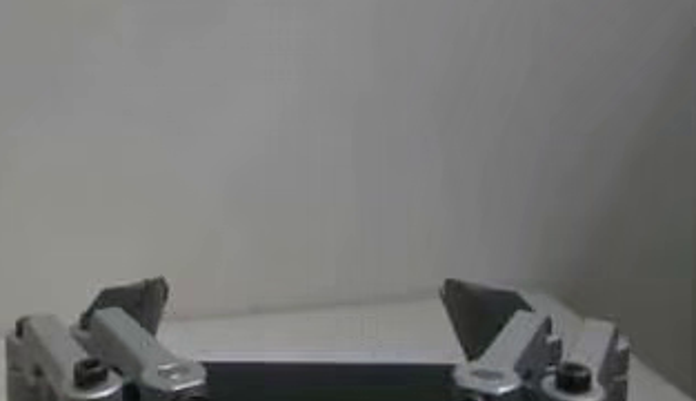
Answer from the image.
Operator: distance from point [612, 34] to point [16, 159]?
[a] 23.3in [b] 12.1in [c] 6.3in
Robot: a
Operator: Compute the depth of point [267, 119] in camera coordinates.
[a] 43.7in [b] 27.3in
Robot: b
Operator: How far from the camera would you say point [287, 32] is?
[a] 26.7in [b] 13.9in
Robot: a
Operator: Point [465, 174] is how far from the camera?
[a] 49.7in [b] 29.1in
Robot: b
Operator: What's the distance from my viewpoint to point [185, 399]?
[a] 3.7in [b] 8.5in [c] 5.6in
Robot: c
